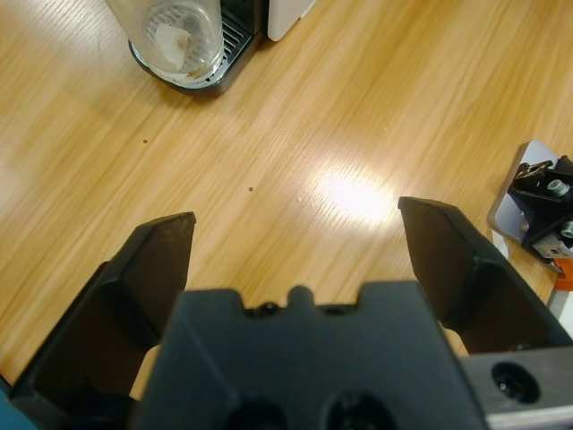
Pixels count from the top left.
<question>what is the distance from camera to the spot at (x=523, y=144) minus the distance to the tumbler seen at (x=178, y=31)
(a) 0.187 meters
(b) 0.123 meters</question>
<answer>(b) 0.123 meters</answer>
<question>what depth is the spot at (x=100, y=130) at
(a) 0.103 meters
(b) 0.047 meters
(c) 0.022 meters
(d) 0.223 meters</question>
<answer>(d) 0.223 meters</answer>
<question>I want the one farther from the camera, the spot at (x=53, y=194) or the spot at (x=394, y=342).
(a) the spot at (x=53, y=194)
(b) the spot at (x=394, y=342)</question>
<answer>(a) the spot at (x=53, y=194)</answer>
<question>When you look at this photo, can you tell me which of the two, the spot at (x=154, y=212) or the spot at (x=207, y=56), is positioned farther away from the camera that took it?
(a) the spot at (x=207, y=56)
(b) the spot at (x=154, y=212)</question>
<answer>(b) the spot at (x=154, y=212)</answer>
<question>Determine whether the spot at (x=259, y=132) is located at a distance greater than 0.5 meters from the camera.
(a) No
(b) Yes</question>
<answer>(a) No</answer>
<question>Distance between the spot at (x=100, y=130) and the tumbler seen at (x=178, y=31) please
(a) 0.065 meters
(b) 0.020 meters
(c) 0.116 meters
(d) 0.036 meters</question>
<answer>(c) 0.116 meters</answer>
